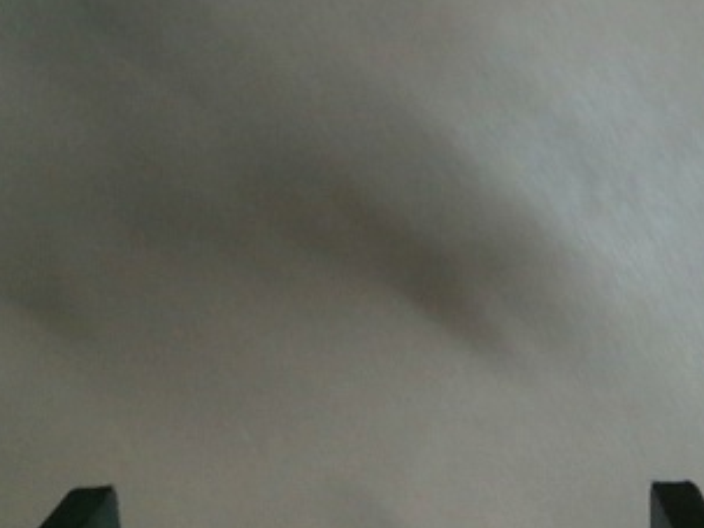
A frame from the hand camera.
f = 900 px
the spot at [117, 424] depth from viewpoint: 9.2 inches
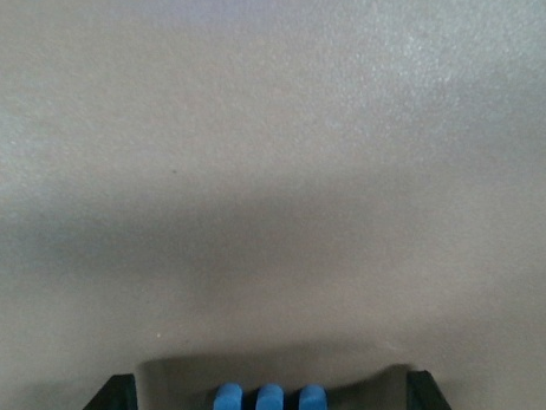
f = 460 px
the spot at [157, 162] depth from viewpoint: 5.6 inches
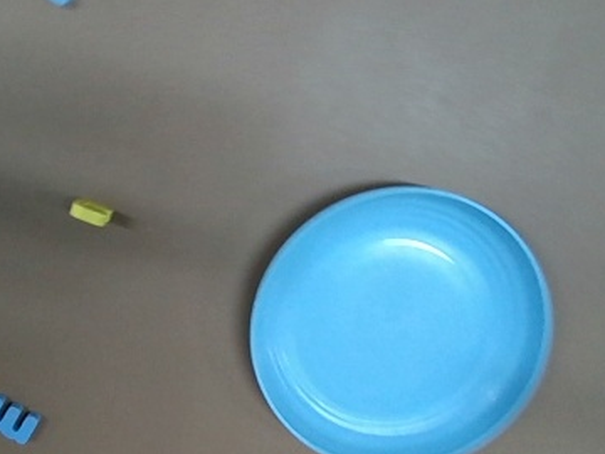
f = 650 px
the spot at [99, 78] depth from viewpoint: 16.0 inches
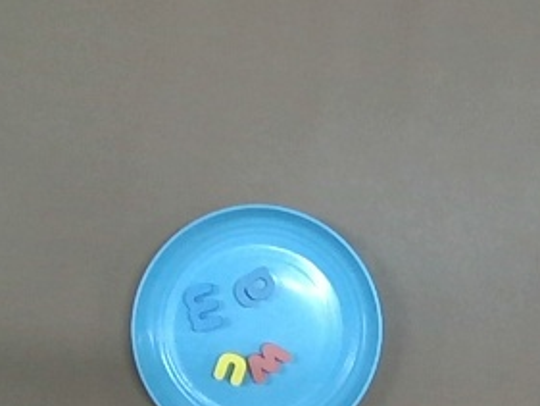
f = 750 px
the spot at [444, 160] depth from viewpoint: 24.1 inches
